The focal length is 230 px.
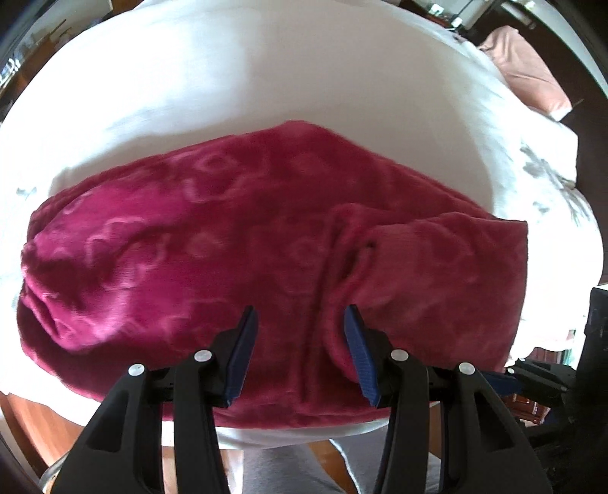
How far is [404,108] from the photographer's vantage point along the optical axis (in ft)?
0.956

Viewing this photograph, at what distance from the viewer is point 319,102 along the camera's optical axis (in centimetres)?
27.0

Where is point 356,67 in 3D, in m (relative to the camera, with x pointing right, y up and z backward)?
(0.087, 0.294, -0.285)

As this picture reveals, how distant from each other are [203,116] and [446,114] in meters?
0.389

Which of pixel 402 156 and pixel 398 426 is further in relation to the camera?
pixel 402 156

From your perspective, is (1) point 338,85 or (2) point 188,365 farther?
(1) point 338,85

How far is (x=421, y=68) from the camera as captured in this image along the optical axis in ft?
0.997

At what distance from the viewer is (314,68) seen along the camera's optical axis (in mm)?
274

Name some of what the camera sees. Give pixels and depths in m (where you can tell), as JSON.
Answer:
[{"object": "bed", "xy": [304, 76], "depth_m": 0.270}, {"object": "pants", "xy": [236, 243]}]

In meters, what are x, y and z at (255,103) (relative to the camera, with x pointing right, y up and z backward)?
(-0.060, 0.191, -0.257)

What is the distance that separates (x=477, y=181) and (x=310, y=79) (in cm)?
31.3

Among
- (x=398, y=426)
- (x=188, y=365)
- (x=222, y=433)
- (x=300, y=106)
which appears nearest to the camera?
(x=398, y=426)

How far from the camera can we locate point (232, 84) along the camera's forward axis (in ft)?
0.826

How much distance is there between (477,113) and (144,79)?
0.602 meters

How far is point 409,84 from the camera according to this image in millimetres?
298

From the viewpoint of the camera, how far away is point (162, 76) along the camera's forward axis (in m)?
0.227

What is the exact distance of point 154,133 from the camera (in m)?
0.231

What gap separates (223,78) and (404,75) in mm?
302
